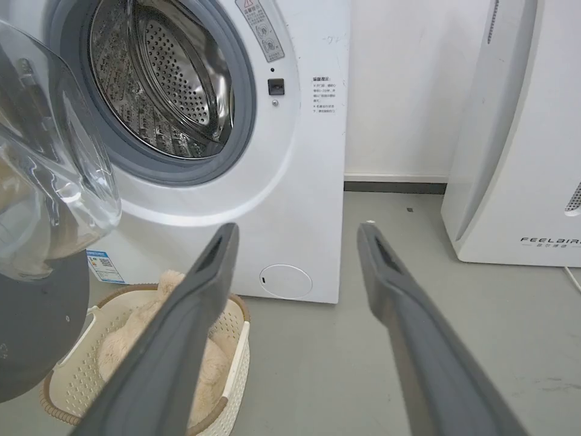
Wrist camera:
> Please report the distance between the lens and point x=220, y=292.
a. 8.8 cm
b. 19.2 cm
a. 8.8 cm
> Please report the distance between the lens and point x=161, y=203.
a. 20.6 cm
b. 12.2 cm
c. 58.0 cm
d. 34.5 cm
c. 58.0 cm
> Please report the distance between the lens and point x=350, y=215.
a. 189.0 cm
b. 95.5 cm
b. 95.5 cm
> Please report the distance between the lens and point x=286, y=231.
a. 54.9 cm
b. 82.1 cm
a. 54.9 cm
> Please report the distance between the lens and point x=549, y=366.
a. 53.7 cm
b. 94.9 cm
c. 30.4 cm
a. 53.7 cm
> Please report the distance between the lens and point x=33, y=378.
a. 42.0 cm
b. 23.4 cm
b. 23.4 cm
